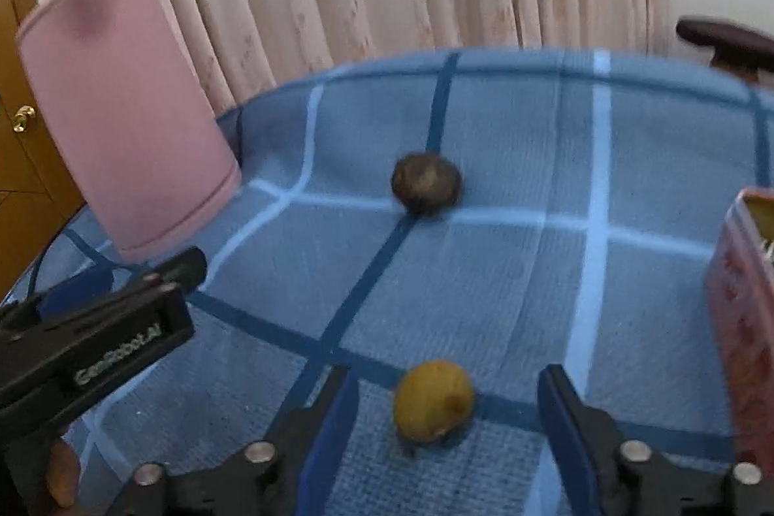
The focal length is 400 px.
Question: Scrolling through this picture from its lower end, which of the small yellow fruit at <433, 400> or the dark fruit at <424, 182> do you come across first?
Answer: the small yellow fruit

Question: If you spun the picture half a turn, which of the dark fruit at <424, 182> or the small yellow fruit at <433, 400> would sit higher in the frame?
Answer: the small yellow fruit

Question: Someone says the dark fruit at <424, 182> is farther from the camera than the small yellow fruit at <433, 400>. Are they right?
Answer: yes

